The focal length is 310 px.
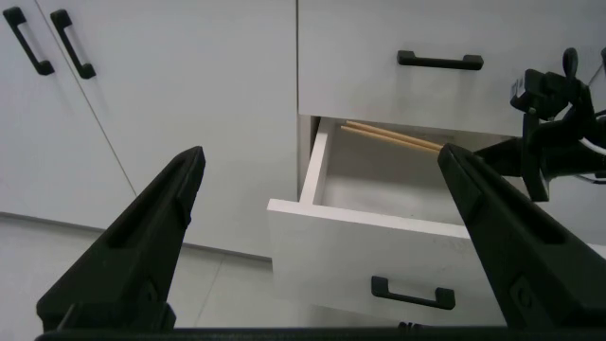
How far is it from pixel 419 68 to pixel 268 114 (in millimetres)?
227

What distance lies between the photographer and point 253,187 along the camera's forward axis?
59.8 centimetres

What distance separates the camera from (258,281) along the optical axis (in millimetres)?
790

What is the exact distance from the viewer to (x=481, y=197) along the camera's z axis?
102 mm

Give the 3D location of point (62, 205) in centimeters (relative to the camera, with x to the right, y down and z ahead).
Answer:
(-58.7, 7.2, 75.8)

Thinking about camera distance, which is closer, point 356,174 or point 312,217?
point 312,217

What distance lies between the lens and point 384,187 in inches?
23.80

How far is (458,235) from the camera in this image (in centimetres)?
32.5

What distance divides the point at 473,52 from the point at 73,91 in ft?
2.030

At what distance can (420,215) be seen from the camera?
555 mm

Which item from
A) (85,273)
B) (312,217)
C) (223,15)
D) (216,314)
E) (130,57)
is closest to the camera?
(85,273)

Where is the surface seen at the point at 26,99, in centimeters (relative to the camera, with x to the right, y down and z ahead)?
(-49.7, -13.7, 55.8)

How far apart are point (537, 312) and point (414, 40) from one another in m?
0.377

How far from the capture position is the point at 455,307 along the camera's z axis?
411 mm

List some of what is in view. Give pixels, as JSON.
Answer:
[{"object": "chopsticks", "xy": [393, 139]}]

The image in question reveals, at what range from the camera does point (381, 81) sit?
0.424m

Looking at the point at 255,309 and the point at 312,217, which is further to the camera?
the point at 255,309

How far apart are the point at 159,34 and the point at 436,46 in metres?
0.372
